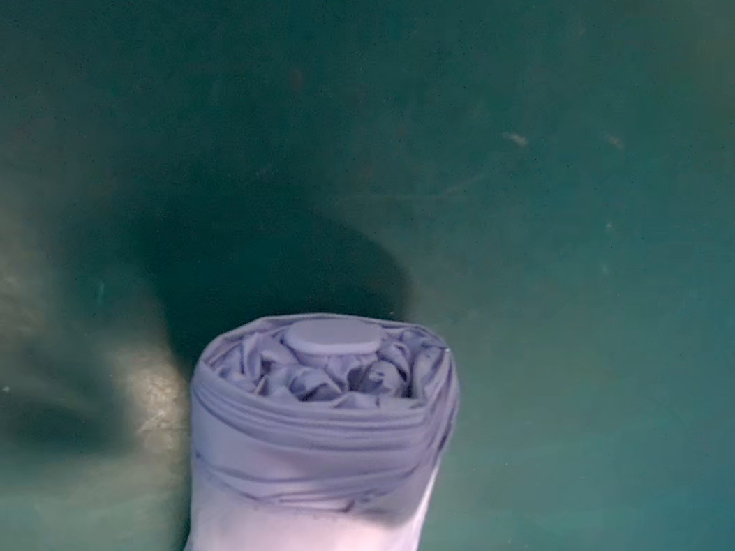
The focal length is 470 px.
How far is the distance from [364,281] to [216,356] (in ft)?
0.139

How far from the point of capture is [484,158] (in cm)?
12.1

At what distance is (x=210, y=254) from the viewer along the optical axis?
0.332 ft

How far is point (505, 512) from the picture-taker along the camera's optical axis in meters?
0.177

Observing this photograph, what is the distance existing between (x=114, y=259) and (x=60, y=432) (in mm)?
42

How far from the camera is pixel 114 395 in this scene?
103mm

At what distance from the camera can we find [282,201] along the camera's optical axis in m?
0.104

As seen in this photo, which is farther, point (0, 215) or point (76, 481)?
point (76, 481)

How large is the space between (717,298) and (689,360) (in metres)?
0.024

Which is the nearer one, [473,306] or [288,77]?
[288,77]

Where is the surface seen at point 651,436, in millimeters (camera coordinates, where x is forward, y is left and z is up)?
(195, -114, -62)

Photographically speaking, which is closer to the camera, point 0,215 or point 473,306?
point 0,215

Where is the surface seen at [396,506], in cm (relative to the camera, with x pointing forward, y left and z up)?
(9.3, -0.6, -4.5)

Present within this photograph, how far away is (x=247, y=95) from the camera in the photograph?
0.094m

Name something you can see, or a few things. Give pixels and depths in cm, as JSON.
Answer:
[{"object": "lilac umbrella", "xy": [310, 499], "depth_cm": 8.7}]

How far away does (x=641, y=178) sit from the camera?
0.472ft

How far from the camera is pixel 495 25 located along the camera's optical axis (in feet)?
0.364

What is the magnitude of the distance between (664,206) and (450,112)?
81 mm
